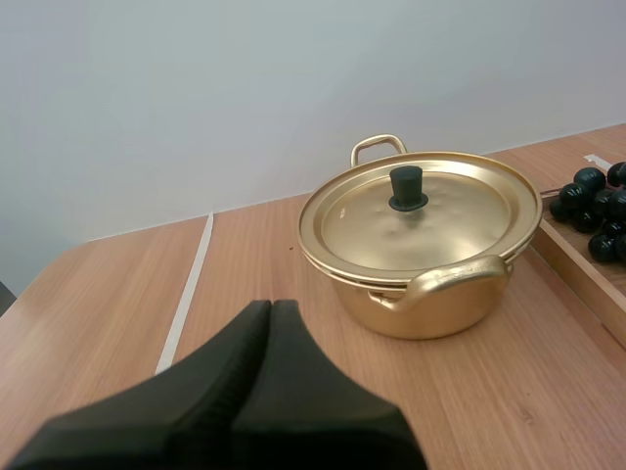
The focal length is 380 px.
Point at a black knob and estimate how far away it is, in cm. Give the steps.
Position in the image: (408, 189)
Edges: (408, 165), (408, 211)
Size in pixels = 211 - 165 = 46 px
Real size ≈ 3.2 cm
Distance = focal length × real size / size in pixels = 380 × 3.2 / 46 = 26.4 cm
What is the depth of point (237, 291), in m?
0.36
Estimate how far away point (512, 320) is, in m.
0.27
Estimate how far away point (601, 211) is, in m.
0.29
